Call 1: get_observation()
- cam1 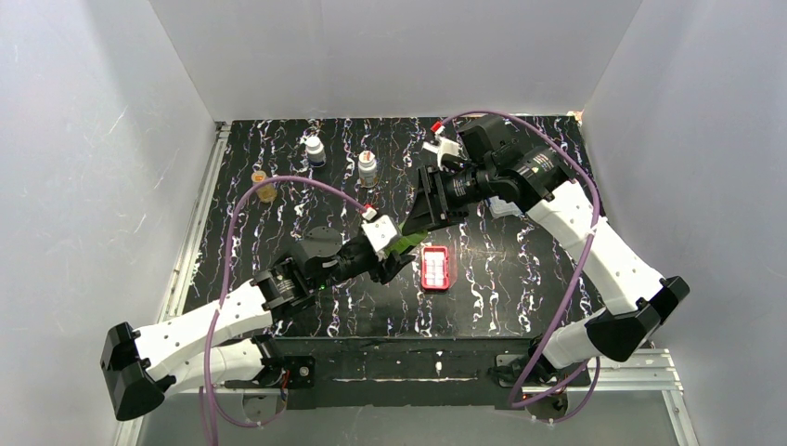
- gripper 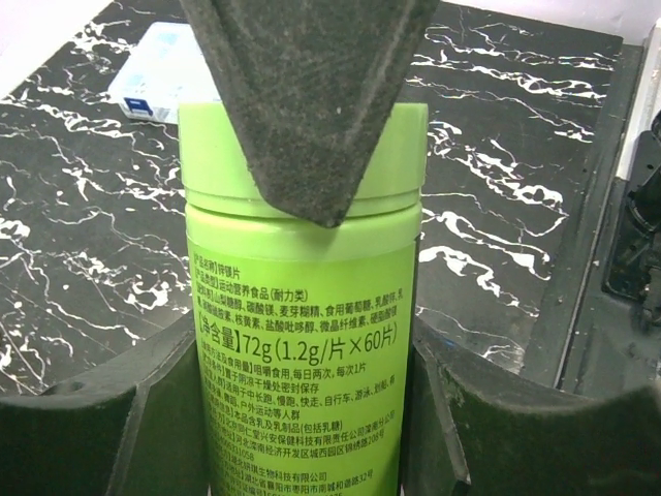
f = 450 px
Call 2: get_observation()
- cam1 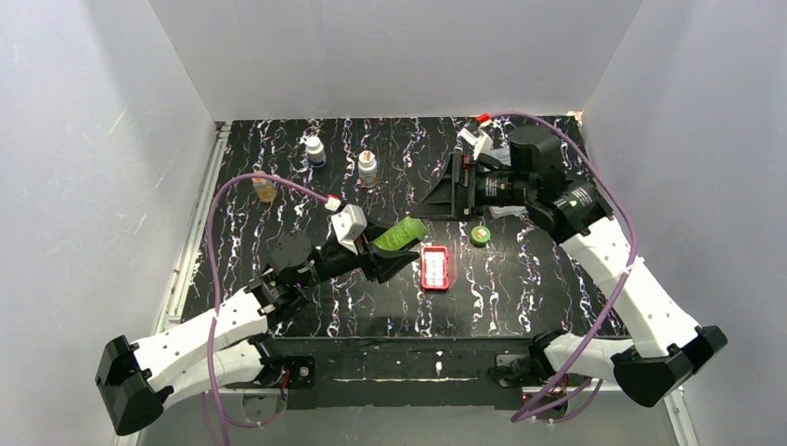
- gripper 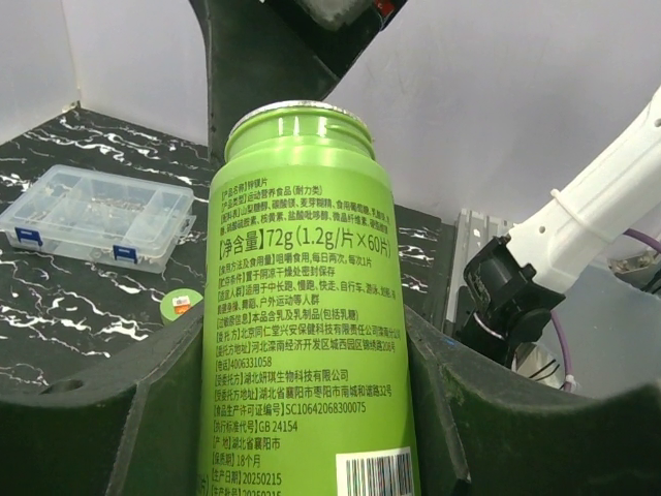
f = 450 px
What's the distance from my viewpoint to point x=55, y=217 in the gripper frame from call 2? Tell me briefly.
Roughly 53.6 centimetres from the viewpoint.

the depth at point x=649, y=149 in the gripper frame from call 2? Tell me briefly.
Roughly 36.1 centimetres from the viewpoint.

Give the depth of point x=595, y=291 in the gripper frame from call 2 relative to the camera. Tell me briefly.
About 66.6 centimetres from the camera.

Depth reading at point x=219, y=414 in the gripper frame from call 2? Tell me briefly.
Close to 4.0 centimetres.

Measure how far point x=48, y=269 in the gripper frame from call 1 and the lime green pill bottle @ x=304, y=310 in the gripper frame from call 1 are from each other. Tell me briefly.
Somewhere around 46.4 centimetres.

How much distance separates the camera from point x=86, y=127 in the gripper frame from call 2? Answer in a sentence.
The camera is 77.0 centimetres from point x=86, y=127 in the gripper frame from call 2.

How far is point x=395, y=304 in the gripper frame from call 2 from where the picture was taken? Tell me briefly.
Close to 10.1 centimetres.

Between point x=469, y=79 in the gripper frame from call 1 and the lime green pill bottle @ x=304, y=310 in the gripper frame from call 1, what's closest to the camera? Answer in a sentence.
The lime green pill bottle @ x=304, y=310 in the gripper frame from call 1 is the nearer one.

